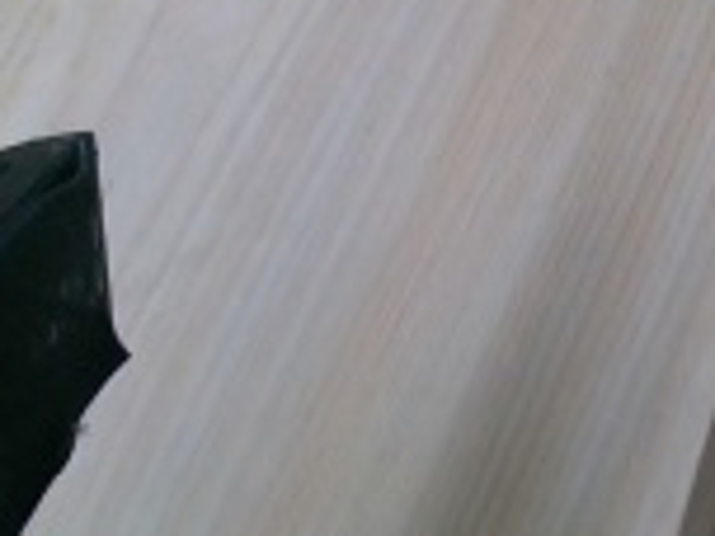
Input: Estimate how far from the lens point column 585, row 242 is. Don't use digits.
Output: nineteen centimetres
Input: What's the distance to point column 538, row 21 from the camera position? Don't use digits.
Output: twenty centimetres
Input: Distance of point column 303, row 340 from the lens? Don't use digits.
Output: nineteen centimetres
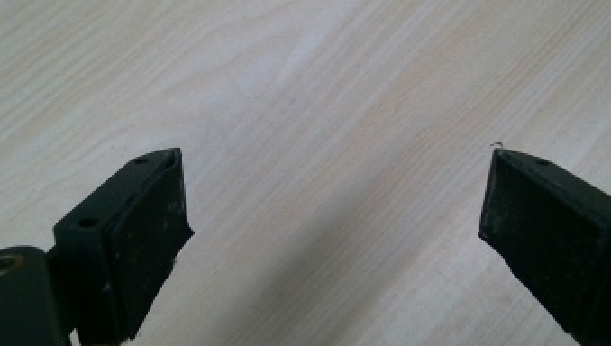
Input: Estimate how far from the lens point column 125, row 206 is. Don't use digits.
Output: eight centimetres
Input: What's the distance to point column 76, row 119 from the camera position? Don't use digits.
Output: seventeen centimetres
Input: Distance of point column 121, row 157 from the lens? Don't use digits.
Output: seventeen centimetres
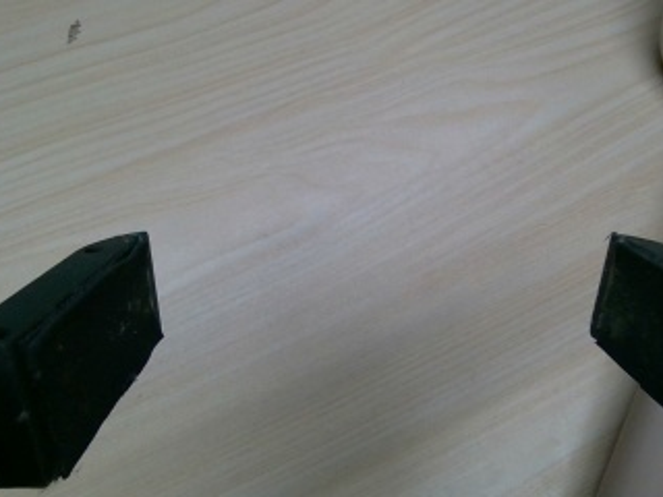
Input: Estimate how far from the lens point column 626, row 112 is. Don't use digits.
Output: twenty-one centimetres
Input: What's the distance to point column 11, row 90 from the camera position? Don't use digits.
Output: twenty-two centimetres
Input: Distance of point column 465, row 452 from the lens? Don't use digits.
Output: sixteen centimetres
